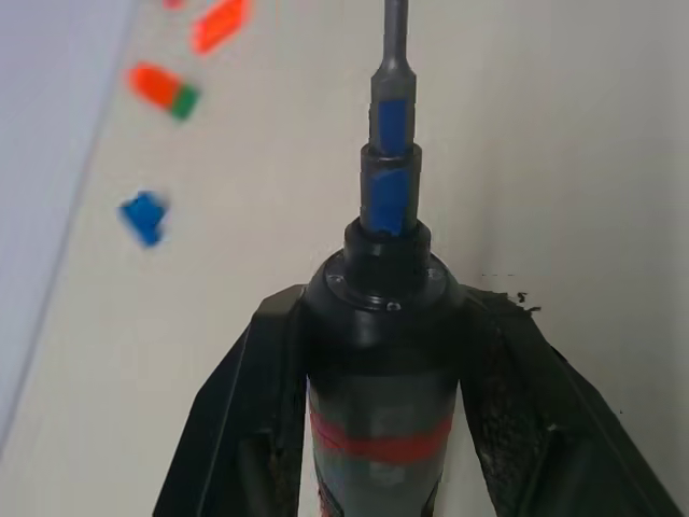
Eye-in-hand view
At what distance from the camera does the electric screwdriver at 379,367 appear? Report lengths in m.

around 0.076 metres

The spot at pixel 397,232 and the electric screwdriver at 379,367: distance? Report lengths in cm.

around 2.4 centimetres

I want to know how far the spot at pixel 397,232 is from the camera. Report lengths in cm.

around 7.5 centimetres

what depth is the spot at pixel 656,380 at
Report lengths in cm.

around 12.6 centimetres

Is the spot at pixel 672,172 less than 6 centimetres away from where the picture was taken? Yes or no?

no

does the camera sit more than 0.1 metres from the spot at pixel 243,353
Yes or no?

no

